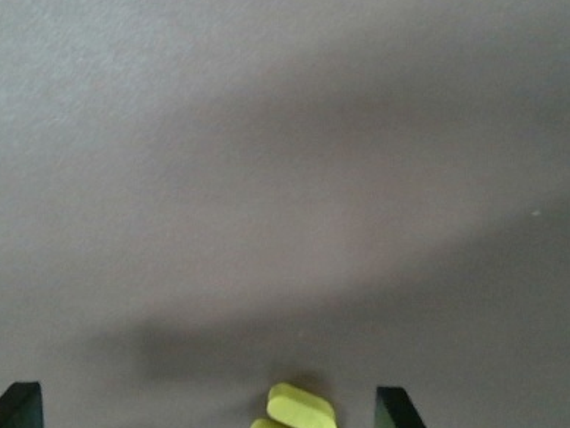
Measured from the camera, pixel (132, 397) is 19 centimeters away.
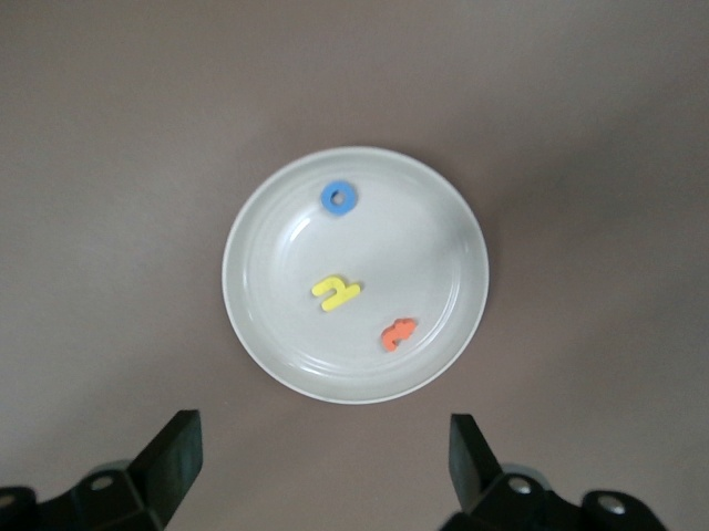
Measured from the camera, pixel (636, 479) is 40 centimeters away.
